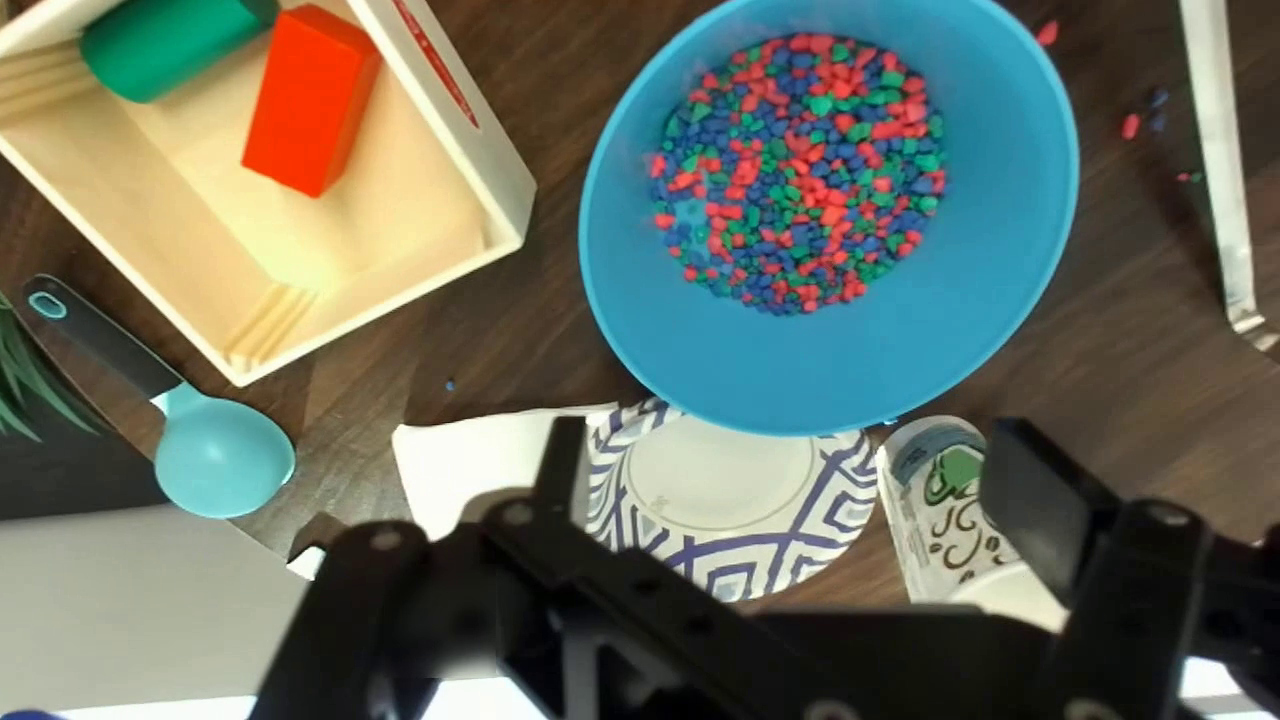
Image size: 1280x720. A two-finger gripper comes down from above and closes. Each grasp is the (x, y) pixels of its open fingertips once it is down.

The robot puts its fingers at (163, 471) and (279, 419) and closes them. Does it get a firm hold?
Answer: Yes

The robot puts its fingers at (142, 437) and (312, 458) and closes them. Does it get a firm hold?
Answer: Yes

